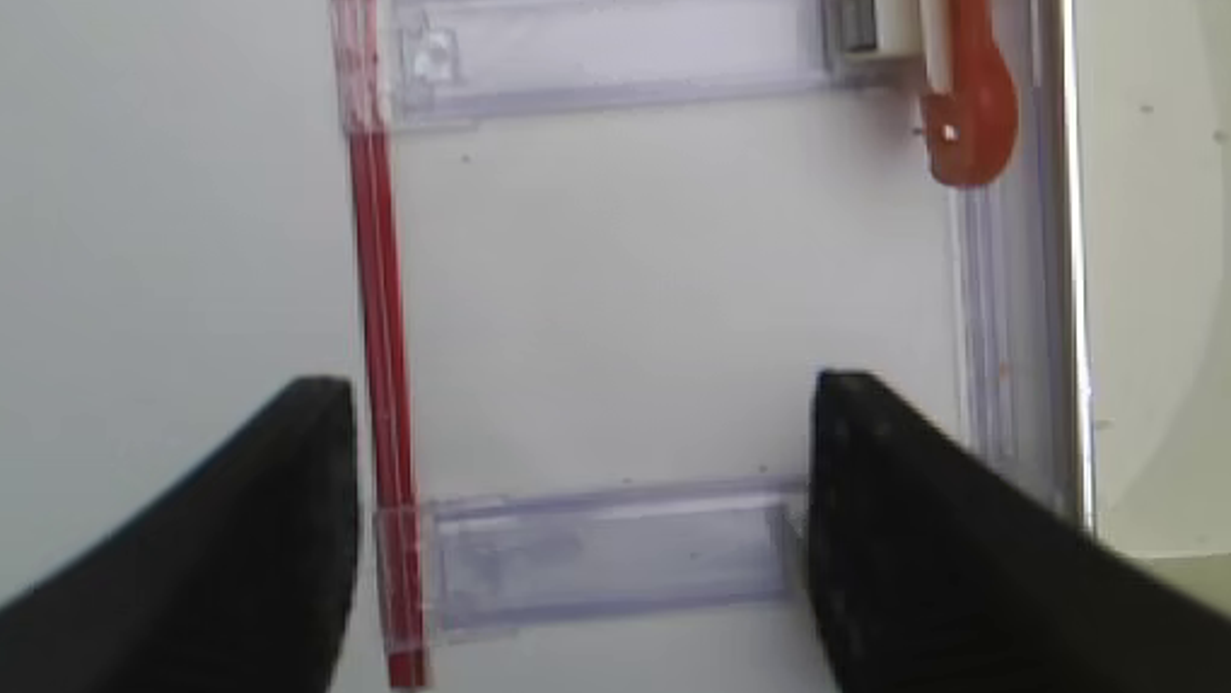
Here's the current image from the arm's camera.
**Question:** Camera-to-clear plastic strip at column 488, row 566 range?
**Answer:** 33.2 cm

